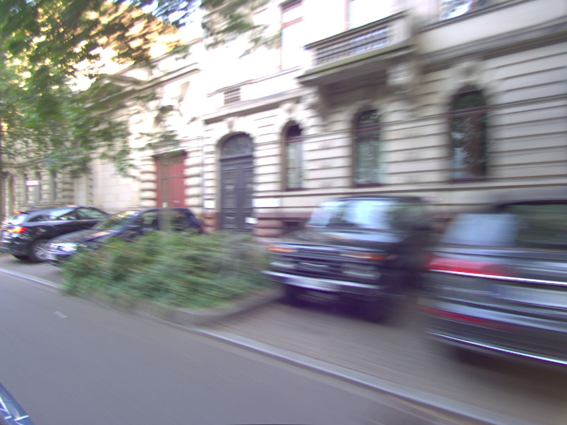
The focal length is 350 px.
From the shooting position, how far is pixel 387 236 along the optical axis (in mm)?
4759

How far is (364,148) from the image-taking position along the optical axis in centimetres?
1080

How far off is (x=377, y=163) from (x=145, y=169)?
34.9 ft

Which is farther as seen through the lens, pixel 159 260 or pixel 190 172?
pixel 190 172

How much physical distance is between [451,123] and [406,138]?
3.69 feet

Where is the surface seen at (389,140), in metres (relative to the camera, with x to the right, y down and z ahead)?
(2.85, -1.89, 9.58)

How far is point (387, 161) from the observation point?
9.66 metres

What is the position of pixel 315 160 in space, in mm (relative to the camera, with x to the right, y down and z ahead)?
(998, -1566, 10908)

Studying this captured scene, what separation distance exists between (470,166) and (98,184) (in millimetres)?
17590

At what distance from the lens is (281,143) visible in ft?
39.0

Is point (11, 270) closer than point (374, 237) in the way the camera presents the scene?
No

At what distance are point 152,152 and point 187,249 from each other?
11.7 metres

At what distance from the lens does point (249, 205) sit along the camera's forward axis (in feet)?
42.7

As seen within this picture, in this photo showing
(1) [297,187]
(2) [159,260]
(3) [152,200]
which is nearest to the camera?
(2) [159,260]

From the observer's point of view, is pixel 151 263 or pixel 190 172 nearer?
pixel 151 263

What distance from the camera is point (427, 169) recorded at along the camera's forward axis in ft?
29.4

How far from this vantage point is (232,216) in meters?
13.6

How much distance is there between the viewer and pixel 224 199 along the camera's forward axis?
45.0 feet

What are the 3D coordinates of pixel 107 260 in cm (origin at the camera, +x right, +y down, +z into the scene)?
(-361, 96, 715)

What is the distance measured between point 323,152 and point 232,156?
523cm

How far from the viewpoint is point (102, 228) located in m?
8.73

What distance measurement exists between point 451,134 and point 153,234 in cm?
785

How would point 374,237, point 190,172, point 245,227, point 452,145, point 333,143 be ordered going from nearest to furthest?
point 374,237, point 452,145, point 333,143, point 245,227, point 190,172
